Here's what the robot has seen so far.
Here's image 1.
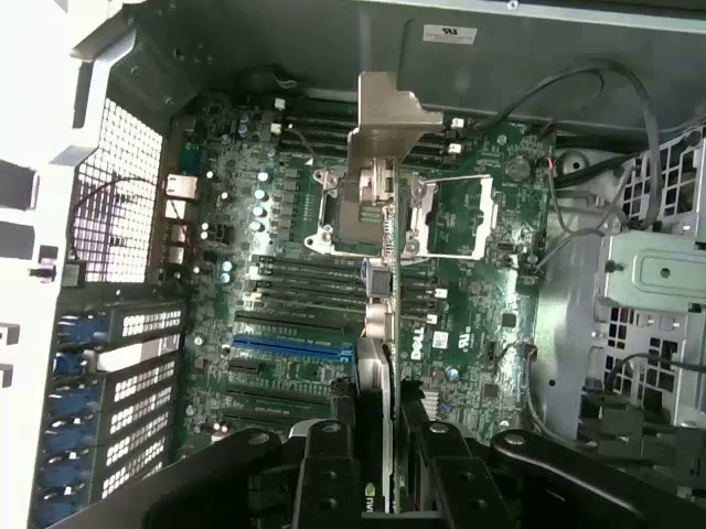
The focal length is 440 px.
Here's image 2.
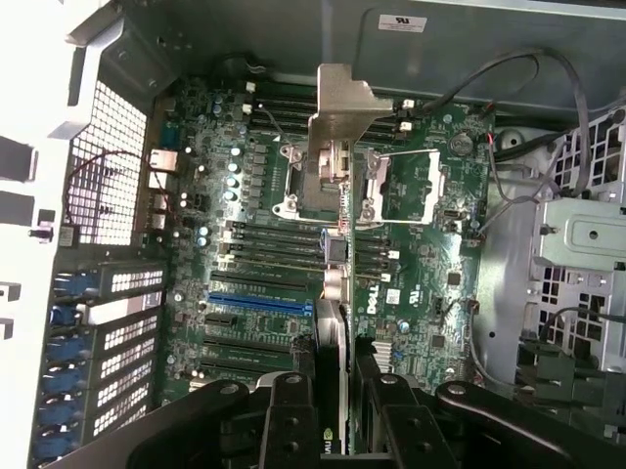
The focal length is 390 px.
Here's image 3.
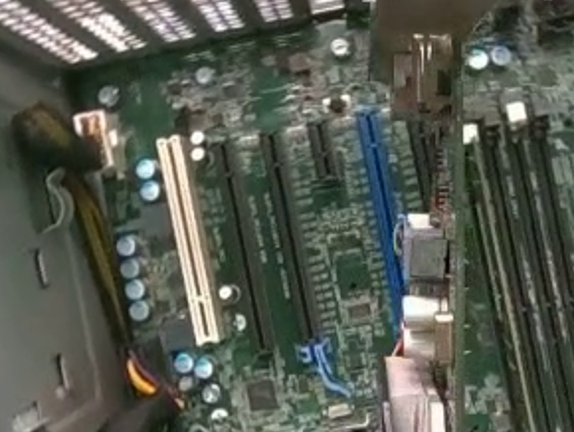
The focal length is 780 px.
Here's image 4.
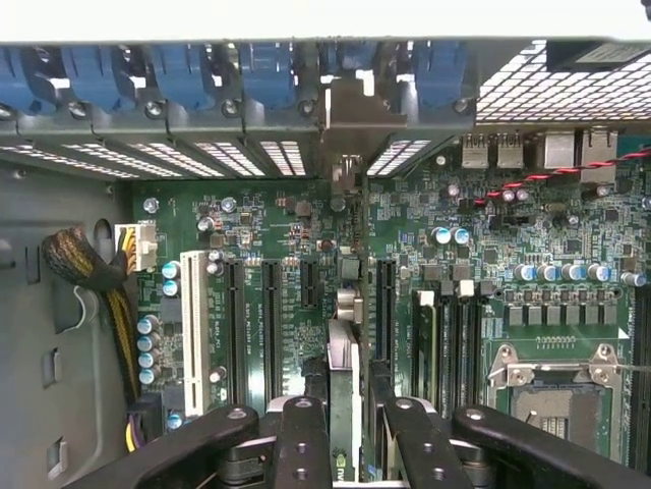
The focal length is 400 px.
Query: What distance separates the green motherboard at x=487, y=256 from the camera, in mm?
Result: 218
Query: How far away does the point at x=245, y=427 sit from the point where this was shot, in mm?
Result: 94
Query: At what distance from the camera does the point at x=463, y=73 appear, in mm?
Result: 94
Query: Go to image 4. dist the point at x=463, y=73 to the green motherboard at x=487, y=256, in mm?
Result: 144
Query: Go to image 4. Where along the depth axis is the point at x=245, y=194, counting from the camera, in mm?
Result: 217
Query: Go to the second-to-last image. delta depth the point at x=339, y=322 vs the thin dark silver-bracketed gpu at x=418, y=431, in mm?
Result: 191
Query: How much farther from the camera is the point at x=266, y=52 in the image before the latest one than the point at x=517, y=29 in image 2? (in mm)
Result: 102
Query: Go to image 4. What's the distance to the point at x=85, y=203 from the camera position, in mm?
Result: 185
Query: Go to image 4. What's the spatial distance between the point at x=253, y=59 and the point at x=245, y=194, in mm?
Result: 130
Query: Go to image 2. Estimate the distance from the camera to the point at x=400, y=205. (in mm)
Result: 356
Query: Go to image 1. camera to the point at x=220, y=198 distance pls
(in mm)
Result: 364
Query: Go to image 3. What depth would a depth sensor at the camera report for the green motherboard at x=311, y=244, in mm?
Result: 332
